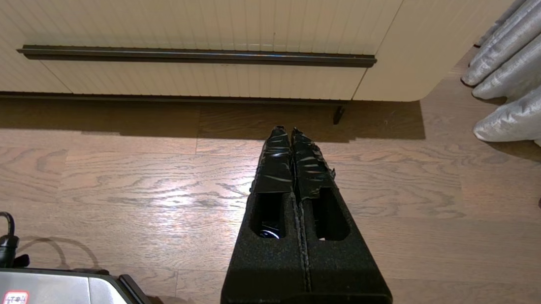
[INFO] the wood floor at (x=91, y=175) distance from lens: 73.6 cm.
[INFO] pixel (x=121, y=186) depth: 72.7 cm.
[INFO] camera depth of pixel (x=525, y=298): 66.1 cm.
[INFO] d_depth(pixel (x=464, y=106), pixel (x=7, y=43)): 29.2 cm.
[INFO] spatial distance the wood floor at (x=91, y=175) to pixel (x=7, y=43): 32.5 cm.
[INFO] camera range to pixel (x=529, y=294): 66.4 cm.
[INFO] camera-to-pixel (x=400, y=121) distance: 79.4 cm.
